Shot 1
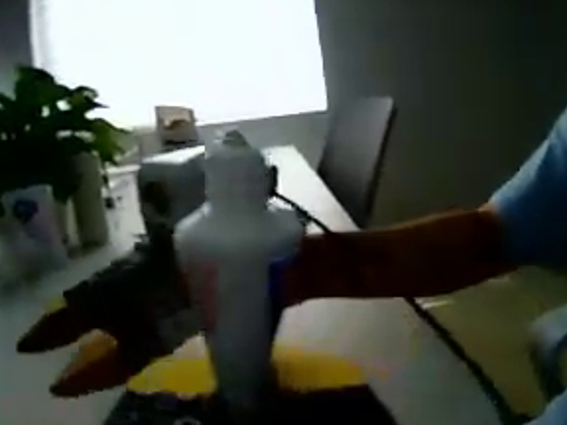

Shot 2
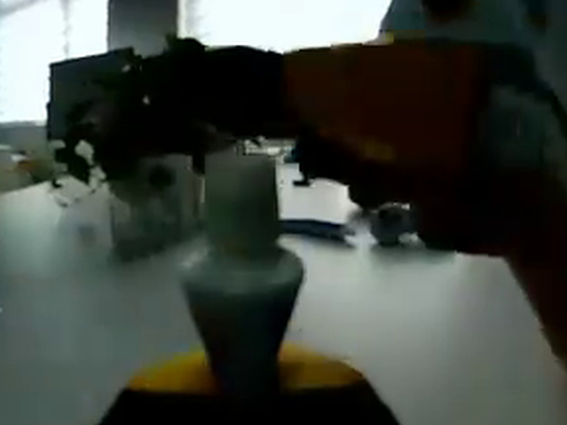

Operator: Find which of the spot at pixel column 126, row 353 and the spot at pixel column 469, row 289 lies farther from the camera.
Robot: The spot at pixel column 469, row 289.
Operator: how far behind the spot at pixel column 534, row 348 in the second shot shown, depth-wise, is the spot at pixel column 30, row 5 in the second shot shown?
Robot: The spot at pixel column 30, row 5 in the second shot shown sits 2.456 meters further back.
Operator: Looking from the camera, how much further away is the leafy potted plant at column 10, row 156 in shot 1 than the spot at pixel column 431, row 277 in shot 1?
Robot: The gap is 0.286 meters.
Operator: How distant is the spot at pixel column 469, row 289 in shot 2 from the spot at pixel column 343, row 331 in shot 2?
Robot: Straight line: 0.179 meters.
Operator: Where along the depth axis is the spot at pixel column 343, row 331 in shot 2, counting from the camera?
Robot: 0.391 meters, roughly.
